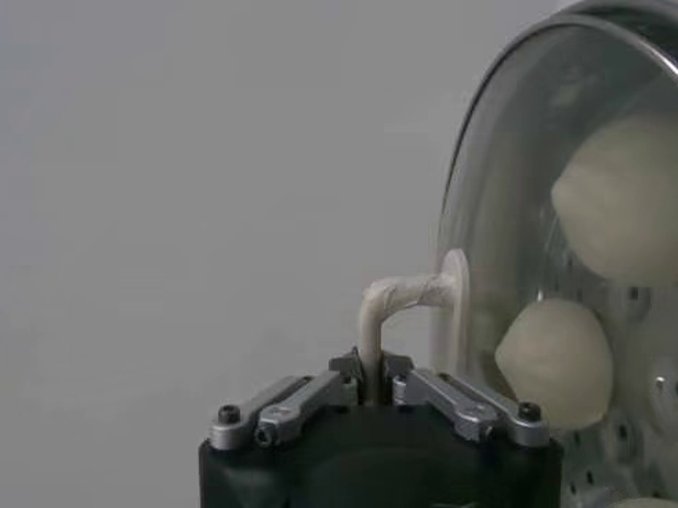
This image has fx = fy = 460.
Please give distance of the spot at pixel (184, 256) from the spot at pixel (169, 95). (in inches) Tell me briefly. Somewhere around 6.9 inches.
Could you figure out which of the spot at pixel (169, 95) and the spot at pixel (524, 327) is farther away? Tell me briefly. the spot at pixel (169, 95)
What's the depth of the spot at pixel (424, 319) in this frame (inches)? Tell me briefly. 19.1 inches from the camera.
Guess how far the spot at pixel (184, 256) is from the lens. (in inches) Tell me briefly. Roughly 18.7 inches from the viewpoint.
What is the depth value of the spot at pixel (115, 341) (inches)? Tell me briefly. It's roughly 18.3 inches from the lens.
